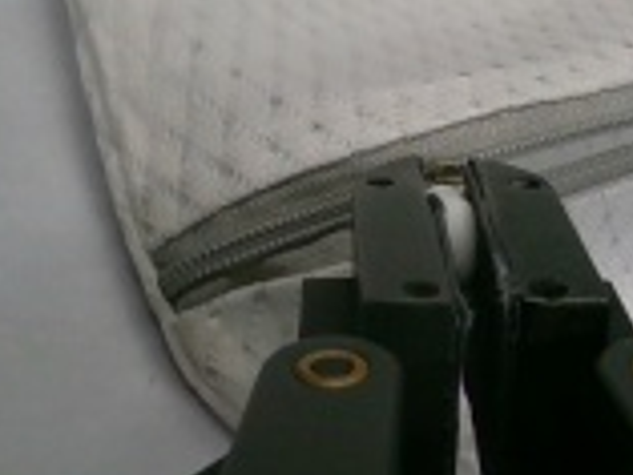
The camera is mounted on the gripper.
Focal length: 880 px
[request] which one is more distant point (558,364) or point (199,315)
[reply] point (199,315)
[request] Say whether point (610,388) is located less than 0.039 metres from the camera that shot this. Yes or no?
[reply] No.
[request] Which sits further from the lens, point (445,364) or point (389,183)?
[reply] point (389,183)
[request] depth from camera for point (215,376)
Give it in metres. Round it. Number only.
[reply] 0.12
[request] Checking: how far is point (397,291) from my camera right now in metres? Round it. Number only.
[reply] 0.08
